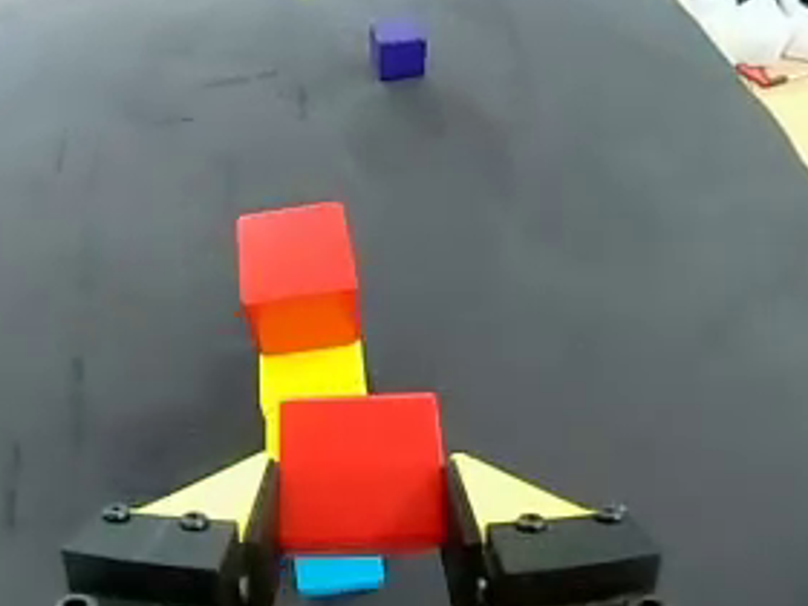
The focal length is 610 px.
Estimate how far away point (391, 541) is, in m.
0.100
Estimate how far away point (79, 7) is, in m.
0.489
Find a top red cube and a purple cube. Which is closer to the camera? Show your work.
Top red cube: at (295, 264), depth ~ 15.9 cm
Purple cube: at (399, 44), depth ~ 37.4 cm
Comparison: 15.9 < 37.4
Answer: top red cube
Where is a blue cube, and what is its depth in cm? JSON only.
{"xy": [321, 578], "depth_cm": 18.6}
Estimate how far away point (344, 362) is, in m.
0.174
